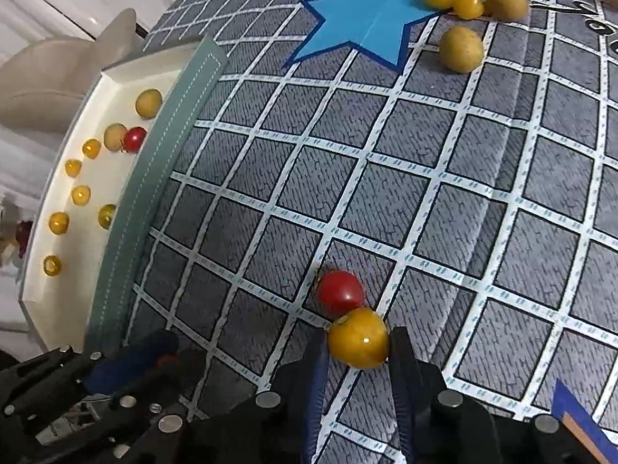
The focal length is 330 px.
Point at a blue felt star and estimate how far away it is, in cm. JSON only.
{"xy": [374, 18], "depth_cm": 18.4}
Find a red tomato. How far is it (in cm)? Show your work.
Pixel: (339, 292)
Opposite edges: (319, 302), (359, 282)
Size in the image = sqrt((359 - 319)^2 + (302 - 282)^2) = 45 px
True size: about 1.9 cm
Distance = focal length * true size / size in the image = 330 * 1.9 / 45 = 13.9 cm
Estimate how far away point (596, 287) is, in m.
0.119
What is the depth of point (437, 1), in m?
0.163
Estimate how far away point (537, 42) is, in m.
0.147
